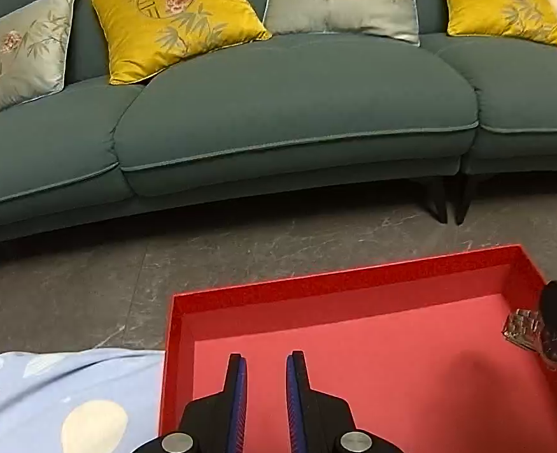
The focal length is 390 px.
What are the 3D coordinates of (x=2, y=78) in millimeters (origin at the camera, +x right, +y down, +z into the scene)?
(-792, -459, 884)

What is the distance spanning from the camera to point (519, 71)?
0.710 meters

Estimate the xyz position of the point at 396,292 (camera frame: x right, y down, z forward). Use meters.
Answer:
(0.079, 0.042, 0.252)

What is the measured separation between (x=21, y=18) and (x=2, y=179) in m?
0.622

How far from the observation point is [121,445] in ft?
0.667

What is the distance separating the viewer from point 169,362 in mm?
201

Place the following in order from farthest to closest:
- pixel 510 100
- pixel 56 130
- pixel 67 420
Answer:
1. pixel 56 130
2. pixel 510 100
3. pixel 67 420

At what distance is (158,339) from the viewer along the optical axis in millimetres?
746

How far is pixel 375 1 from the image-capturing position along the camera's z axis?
2.914 feet

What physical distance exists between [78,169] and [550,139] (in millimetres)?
963

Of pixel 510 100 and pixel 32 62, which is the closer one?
pixel 510 100

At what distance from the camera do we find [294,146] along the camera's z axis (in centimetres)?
68.9

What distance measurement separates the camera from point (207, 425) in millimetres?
80

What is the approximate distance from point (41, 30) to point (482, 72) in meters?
1.146

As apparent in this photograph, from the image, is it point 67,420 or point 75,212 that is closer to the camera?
point 67,420

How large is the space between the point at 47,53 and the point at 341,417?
1174 millimetres

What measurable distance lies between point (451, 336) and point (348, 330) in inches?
2.83

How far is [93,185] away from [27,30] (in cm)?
65.5

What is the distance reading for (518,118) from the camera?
26.21 inches

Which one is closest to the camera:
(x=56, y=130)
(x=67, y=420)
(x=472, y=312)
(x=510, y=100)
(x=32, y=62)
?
(x=67, y=420)

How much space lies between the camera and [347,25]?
930 millimetres

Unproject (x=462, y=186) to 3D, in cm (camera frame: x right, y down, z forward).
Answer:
(44.4, -10.4, 88.1)

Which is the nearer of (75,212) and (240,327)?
(240,327)
